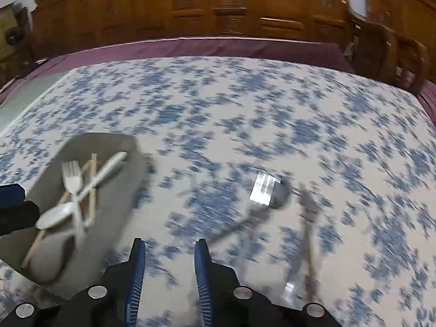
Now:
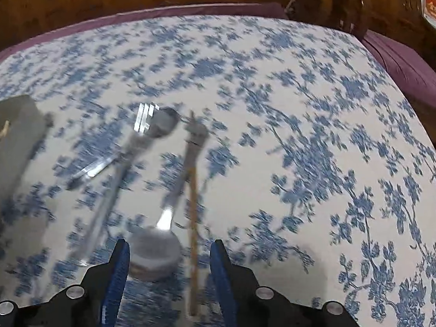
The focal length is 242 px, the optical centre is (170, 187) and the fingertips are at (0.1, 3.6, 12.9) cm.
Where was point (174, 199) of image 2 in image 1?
[295, 273]
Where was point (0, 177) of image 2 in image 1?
[107, 229]
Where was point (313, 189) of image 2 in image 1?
[390, 266]
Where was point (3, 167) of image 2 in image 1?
[112, 218]
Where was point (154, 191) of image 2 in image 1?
[277, 264]
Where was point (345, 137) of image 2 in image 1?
[414, 217]
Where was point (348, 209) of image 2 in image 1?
[411, 282]
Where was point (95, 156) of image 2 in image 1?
[215, 220]
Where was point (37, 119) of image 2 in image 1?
[139, 163]
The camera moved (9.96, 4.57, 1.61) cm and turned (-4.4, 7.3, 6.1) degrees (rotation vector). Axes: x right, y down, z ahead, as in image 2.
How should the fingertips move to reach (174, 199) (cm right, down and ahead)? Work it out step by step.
In image 1: (295, 273)
Lens distortion: too large to triangulate
Depth ≈ 20.8 cm
Right of the camera = (x - centre x) · depth / focal length = (174 - 170) · 20.8 / 242 = 0.3 cm
Down from the camera = (y - centre y) · depth / focal length = (199 - 187) · 20.8 / 242 = 1.0 cm
From the fingertips = (right, down, depth) - fingertips = (0.3, 1.0, 20.8) - (0.1, 3.6, 12.9) = (0.2, -2.6, 7.9) cm
Between the fingers? no
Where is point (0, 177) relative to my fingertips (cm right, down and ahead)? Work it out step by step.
In image 1: (107, 229)
Lens distortion: too large to triangulate
Depth ≈ 22.7 cm
Right of the camera ≈ -19.4 cm
Down from the camera ≈ -1.1 cm
From the fingertips = (right, down, depth) - fingertips = (-19.4, -1.1, 22.7) - (0.1, 3.6, 12.9) = (-19.5, -4.7, 9.8) cm
Between the fingers? no
